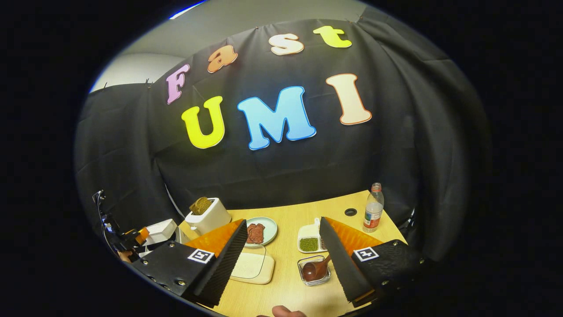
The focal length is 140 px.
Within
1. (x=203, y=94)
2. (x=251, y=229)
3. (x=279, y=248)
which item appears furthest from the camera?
(x=203, y=94)

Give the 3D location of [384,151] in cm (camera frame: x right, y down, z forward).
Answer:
(53.6, -5.7, 59.7)

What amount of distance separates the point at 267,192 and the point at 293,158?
0.867 feet

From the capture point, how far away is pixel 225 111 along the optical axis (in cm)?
67.0

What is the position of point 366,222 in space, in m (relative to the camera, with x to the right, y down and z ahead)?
(0.289, 0.239, 0.381)

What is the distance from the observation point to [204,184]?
2.620ft

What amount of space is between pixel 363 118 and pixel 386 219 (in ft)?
1.752

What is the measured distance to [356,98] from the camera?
1.836ft

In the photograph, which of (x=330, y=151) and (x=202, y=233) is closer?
(x=202, y=233)

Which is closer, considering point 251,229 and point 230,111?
point 251,229

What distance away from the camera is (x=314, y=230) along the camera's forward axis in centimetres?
47.7

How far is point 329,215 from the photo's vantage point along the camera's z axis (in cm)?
55.3

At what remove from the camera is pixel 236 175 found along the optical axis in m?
0.758

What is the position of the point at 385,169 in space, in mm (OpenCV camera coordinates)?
(557, 51, 609)

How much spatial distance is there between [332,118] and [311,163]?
270 mm

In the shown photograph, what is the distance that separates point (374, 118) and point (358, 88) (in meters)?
0.191

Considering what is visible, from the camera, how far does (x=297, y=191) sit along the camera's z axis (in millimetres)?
739

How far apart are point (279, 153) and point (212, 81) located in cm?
63.0

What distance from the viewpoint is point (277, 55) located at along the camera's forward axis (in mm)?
554

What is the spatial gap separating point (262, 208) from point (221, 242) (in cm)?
69.7

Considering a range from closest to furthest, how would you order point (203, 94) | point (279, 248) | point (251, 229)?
point (279, 248) → point (251, 229) → point (203, 94)

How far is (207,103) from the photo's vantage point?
0.661 m

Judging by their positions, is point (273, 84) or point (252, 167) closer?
point (273, 84)
